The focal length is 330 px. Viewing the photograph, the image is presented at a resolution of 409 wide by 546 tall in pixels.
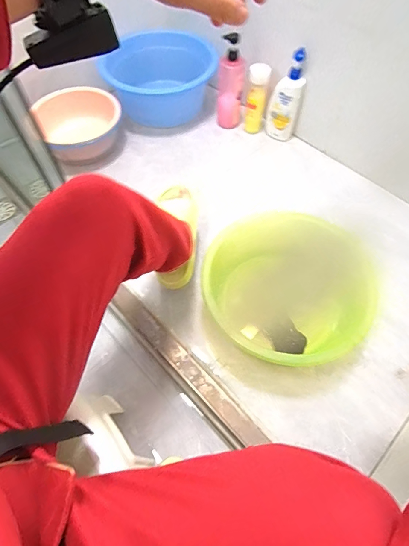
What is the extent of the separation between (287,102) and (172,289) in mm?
682

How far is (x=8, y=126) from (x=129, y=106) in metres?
0.392

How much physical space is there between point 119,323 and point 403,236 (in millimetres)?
819

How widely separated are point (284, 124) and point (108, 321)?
803mm

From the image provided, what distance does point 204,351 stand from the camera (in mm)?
796

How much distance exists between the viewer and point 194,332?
0.819 metres

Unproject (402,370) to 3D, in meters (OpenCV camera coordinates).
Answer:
(0.449, 0.221, 0.746)

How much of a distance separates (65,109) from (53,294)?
1.013 meters

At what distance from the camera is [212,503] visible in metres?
0.277

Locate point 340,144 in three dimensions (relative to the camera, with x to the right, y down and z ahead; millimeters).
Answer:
(448, -422, 1083)

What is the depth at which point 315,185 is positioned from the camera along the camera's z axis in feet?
3.367

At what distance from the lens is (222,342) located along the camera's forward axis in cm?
79.1

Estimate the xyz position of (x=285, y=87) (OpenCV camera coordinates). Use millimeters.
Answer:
(242, -550, 980)

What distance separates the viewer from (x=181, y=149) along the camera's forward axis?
1.115 meters

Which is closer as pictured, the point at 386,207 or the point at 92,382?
the point at 92,382

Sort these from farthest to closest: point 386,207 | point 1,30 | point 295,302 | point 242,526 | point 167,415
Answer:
point 386,207, point 295,302, point 167,415, point 242,526, point 1,30

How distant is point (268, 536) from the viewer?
0.810 feet

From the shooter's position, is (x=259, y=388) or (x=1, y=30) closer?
(x=1, y=30)

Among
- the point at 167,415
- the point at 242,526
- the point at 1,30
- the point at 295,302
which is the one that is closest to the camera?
the point at 1,30

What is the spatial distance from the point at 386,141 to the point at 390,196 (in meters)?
0.168

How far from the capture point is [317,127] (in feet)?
3.554

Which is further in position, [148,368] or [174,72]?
[174,72]

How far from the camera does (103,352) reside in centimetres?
77.0
